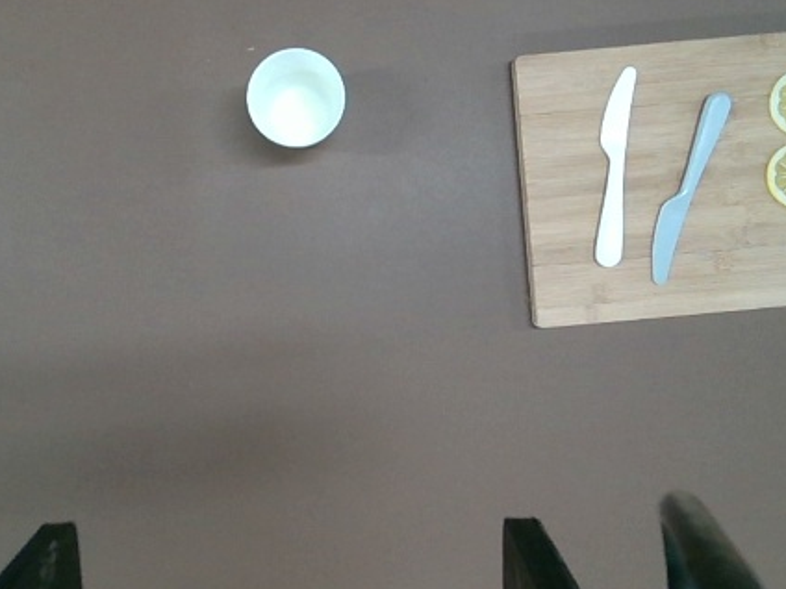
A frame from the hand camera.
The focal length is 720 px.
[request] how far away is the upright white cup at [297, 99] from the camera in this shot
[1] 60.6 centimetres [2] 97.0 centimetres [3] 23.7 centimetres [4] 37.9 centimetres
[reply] 1
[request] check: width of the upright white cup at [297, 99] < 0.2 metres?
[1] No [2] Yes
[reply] 2
